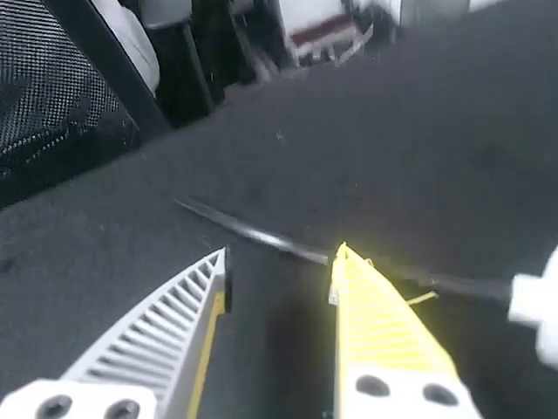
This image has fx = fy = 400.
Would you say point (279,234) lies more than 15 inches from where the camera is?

no

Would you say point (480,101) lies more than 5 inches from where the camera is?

yes

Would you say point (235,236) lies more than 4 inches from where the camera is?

yes

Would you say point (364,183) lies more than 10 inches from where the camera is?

no

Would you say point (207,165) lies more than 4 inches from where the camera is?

yes

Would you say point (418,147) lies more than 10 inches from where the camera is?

no

